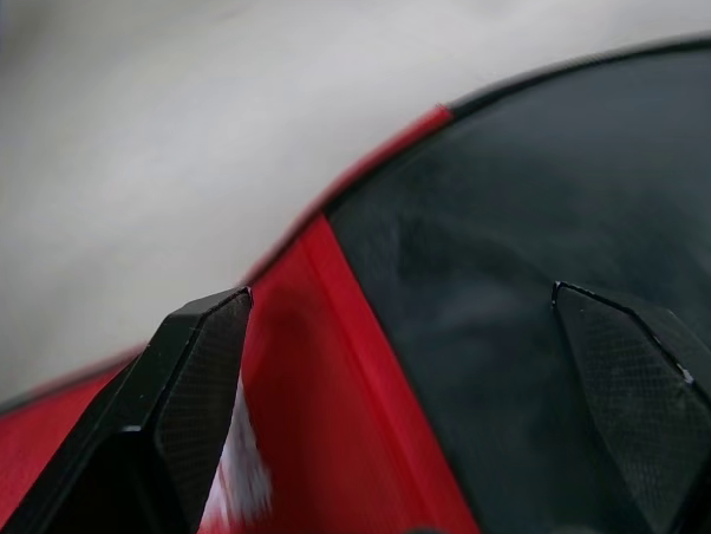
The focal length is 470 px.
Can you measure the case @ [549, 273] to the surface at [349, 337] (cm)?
Around 5 cm

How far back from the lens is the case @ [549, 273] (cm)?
Around 10 cm

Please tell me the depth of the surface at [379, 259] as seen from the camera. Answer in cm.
Around 11 cm

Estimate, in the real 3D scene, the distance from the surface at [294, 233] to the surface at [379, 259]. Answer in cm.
Around 3 cm

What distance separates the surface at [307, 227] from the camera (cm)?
Around 13 cm

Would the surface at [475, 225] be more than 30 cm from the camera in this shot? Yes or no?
No

